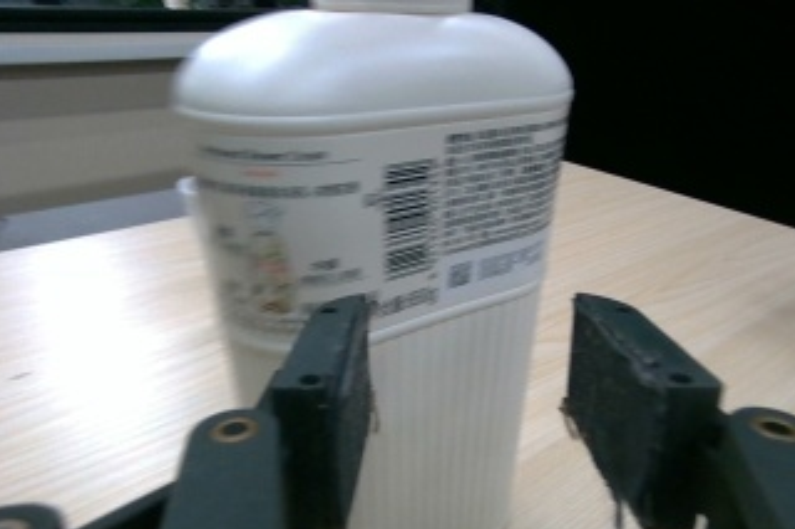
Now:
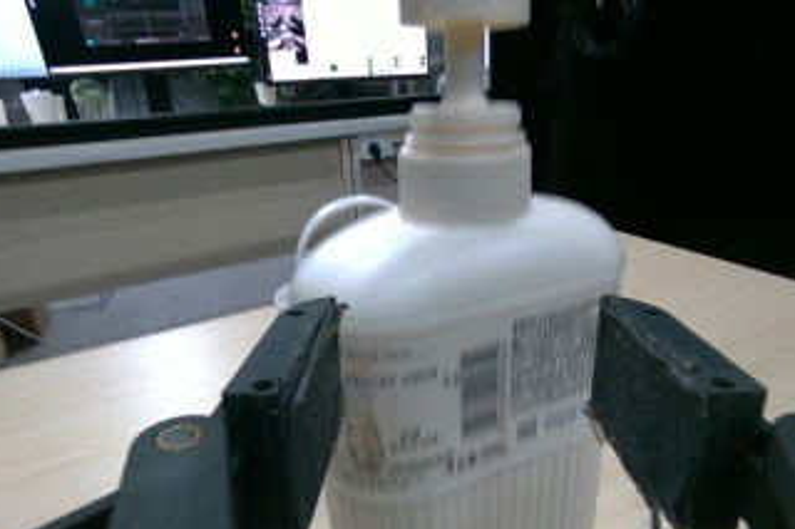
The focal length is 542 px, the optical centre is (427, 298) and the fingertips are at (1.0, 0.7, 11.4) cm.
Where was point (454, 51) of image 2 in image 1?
out of view
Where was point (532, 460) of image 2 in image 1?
[465, 314]
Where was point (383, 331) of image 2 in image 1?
[291, 128]
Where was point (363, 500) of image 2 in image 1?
[269, 349]
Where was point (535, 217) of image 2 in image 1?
[473, 19]
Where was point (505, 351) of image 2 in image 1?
[437, 174]
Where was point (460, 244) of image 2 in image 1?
[387, 32]
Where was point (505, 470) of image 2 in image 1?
[435, 323]
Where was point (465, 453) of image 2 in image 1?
[389, 295]
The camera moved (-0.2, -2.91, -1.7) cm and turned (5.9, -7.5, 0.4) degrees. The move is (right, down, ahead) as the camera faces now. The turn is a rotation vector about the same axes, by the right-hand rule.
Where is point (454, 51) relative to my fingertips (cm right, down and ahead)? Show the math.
Same point in image 1: out of view, so can't triangulate
Depth ~ 12.9 cm
Right of the camera = (x - centre x) * depth / focal length = (454 - 427) * 12.9 / 542 = 0.6 cm
Down from the camera = (y - centre y) * depth / focal length = (51 - 298) * 12.9 / 542 = -5.9 cm
Offset = (right, down, depth) - fingertips = (0.6, -5.9, 12.9) - (1.0, 0.7, 11.4) = (-0.4, -6.6, 1.5) cm
If I closed now, would that point be between the fingertips? no
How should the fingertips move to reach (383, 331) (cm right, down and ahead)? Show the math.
Same point in image 1: (291, 128)
Lens distortion: small
Without the rotation = (291, 128) rotated by (-5.9, 7.5, -0.4) degrees = (366, 192)
Shift in y = 192 - 331 = -139 px
Pixels from centre = 192 - 298 = -106 px
Depth = (focal length * move down - pixels from centre * move ahead) / shift = (542 * (-2.91) - (-106) * (-1.7)) / (-139) = (-1577.22 - 180.2) / (-139) = -1757.42 / (-139) = 12.6 cm
Right of the camera = (x - centre x) * depth / focal length = (383 - 427) * 12.6 / 542 = -1.0 cm
Down from the camera = (y - centre y) * depth / focal length = (331 - 298) * 12.6 / 542 = 0.8 cm
Offset = (right, down, depth) - fingertips = (-1.0, 0.8, 12.6) - (1.0, 0.7, 11.4) = (-2.0, 0.1, 1.2) cm
If I closed now, would that point be between the fingertips? maybe
